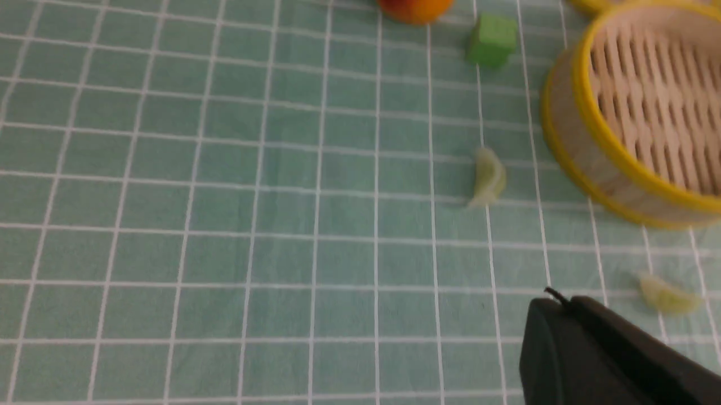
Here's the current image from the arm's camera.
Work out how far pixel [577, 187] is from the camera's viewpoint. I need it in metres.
0.446m
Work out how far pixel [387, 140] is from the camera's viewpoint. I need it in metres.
0.429m
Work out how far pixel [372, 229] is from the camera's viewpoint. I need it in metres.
0.400m
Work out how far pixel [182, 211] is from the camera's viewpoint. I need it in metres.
0.380m
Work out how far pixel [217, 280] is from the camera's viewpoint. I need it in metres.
0.368m
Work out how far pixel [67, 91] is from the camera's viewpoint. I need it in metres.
0.396m
